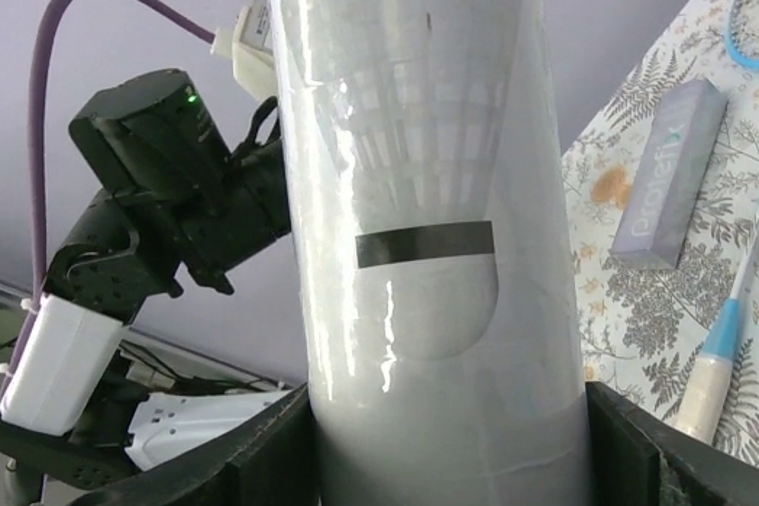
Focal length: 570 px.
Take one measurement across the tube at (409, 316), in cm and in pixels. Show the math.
True size ≈ 5.5 cm
Endpoints: (306, 328), (573, 299)
Size in the image = sqrt((573 - 306)^2 + (328 - 299)^2) = 269 px
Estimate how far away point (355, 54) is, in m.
0.103
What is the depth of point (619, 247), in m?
0.480
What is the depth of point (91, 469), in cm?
49.5
